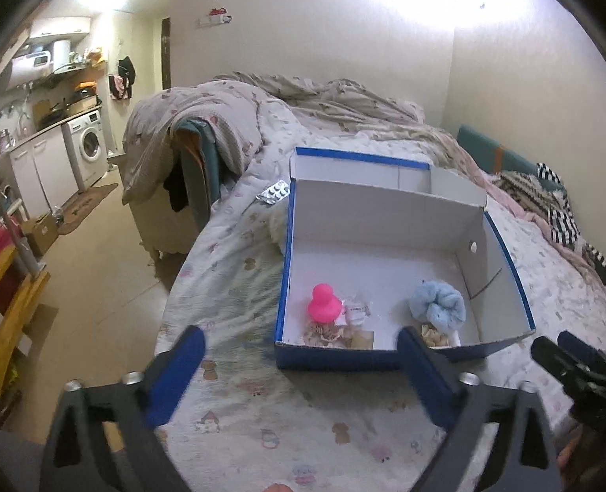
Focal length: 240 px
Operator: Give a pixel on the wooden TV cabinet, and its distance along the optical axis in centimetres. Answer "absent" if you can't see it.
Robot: absent
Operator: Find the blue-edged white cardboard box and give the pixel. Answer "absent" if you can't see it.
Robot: 382,225
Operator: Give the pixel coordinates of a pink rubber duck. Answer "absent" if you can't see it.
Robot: 323,303
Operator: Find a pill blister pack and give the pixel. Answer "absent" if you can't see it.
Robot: 273,191
